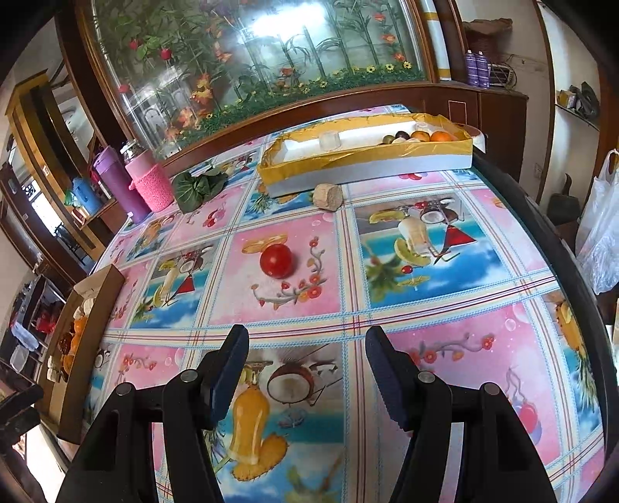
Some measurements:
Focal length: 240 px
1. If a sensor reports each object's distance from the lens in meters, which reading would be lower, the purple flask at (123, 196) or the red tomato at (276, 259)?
the red tomato
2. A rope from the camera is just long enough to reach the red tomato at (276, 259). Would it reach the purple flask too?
no
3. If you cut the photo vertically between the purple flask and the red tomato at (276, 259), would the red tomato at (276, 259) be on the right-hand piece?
yes
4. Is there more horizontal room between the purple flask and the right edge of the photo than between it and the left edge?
yes
